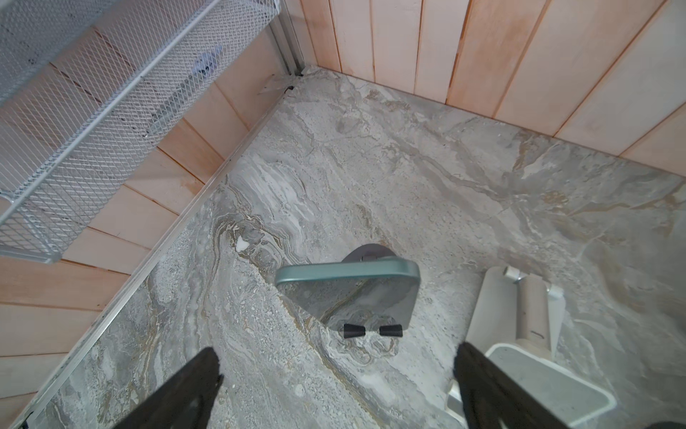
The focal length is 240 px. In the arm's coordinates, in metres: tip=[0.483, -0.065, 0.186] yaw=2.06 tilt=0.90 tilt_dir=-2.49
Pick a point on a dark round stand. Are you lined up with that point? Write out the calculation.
Dark round stand: at (365, 252)
Going straight down, the gripper lands at: (367, 344)
Offset right in the image ~ 0.004 m
Offset up in the image ~ 0.092 m
Image right, in the arm's axes = (cos(yaw), sin(yaw)) = (cos(2.06), sin(2.06)) = (-0.470, 0.883)
Image up, in the arm's axes = (-sin(yaw), cos(yaw)) = (-0.883, -0.470)
Move = offset right * image right + offset up * image up = 0.004 * (-0.470, 0.883) + 0.092 * (-0.883, -0.470) = (-0.083, -0.040) m
Goal = tip + move = (0.483, -0.065) + (-0.083, -0.040) = (0.400, -0.105) m
Distance to move = sqrt((-0.083)**2 + (-0.040)**2) = 0.092 m
Lined up (within 0.02 m)? 0.092 >= 0.02, so no
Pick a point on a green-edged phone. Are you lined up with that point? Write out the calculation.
Green-edged phone: at (348, 296)
Going straight down, the gripper lands at: (367, 344)
Offset right in the image ~ 0.002 m
Offset up in the image ~ 0.027 m
Image right, in the arm's axes = (cos(yaw), sin(yaw)) = (cos(2.06), sin(2.06)) = (-0.470, 0.883)
Image up, in the arm's axes = (-sin(yaw), cos(yaw)) = (-0.883, -0.470)
Move = offset right * image right + offset up * image up = 0.002 * (-0.470, 0.883) + 0.027 * (-0.883, -0.470) = (-0.025, -0.011) m
Goal = tip + move = (0.483, -0.065) + (-0.025, -0.011) = (0.458, -0.076) m
Distance to move = sqrt((-0.025)**2 + (-0.011)**2) = 0.027 m
Lined up (within 0.02 m)? 0.027 >= 0.02, so no
